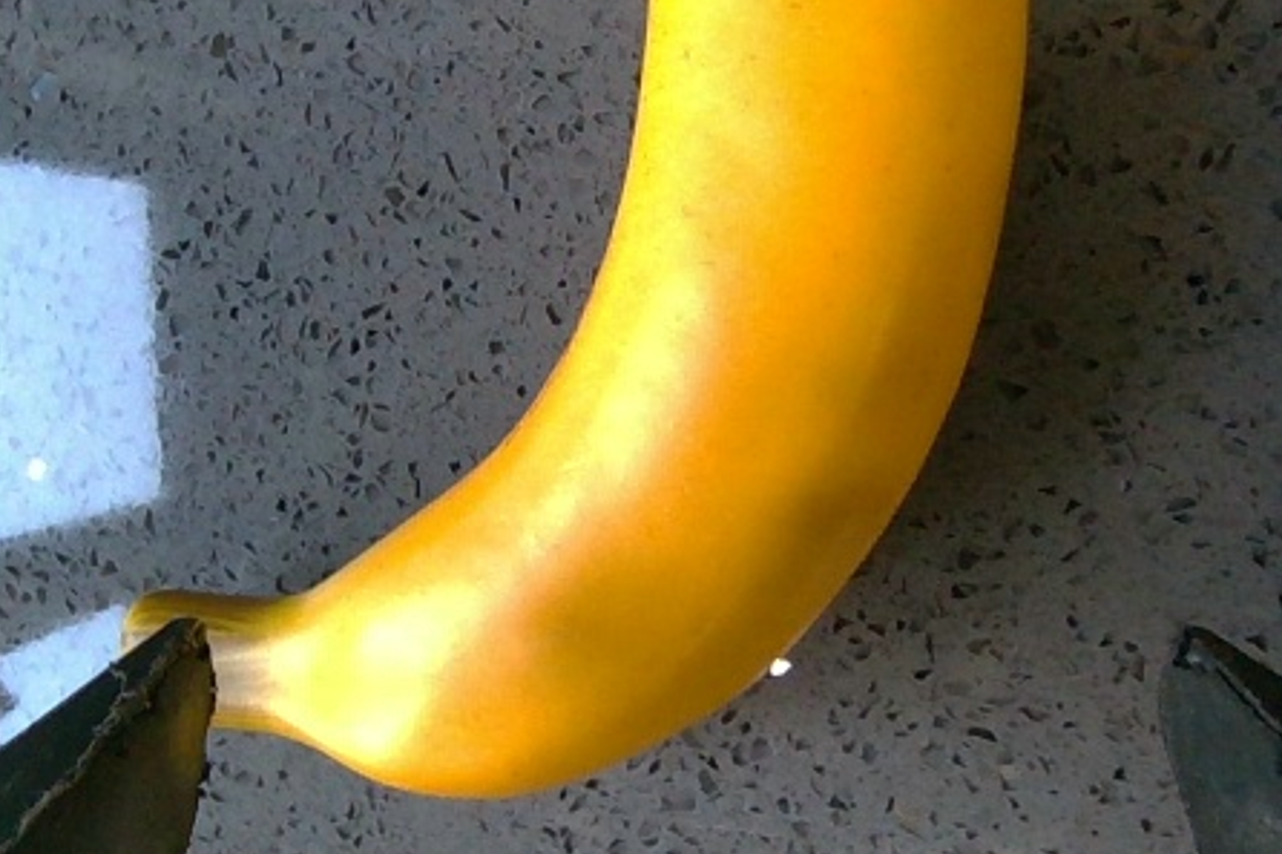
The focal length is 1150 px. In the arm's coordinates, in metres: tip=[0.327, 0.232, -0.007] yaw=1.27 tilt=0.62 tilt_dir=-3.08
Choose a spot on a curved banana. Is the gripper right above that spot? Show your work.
Curved banana: at (722, 444)
Going straight down, the gripper lands at: (697, 643)
Error right in the image ≈ 0.003 m
Error up in the image ≈ 0.019 m
Image right, in the arm's axes = (cos(yaw), sin(yaw)) = (cos(1.27), sin(1.27)) = (0.296, 0.955)
Image up, in the arm's axes = (-sin(yaw), cos(yaw)) = (-0.955, 0.296)
Move = error right × image right + error up × image up = 0.003 × (0.296, 0.955) + 0.019 × (-0.955, 0.296) = (-0.017, 0.008) m
Target = tip + move = (0.327, 0.232) + (-0.017, 0.008) = (0.310, 0.240) m
Length of the move = √((-0.017)² + 0.008²) = 0.019 m
Lined up (within 0.02 m)? 0.019 < 0.02, so yes
